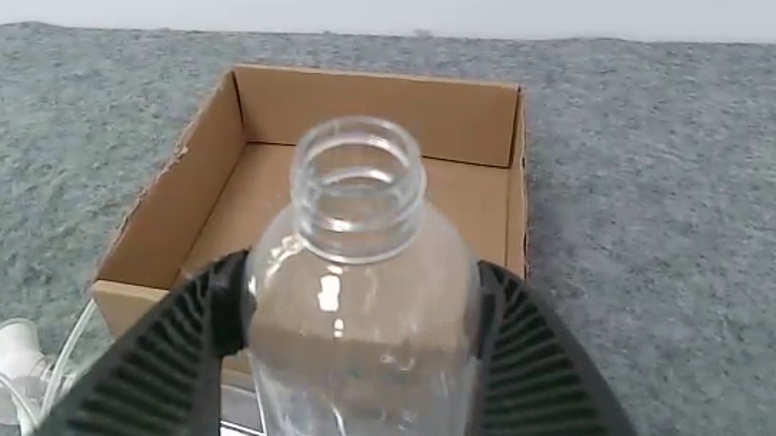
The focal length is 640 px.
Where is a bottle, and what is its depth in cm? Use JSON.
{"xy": [363, 280], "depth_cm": 10.7}
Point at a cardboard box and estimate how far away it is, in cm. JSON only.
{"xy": [207, 206], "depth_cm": 33.2}
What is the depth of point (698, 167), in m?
0.360
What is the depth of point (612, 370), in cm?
26.6
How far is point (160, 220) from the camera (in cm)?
28.9
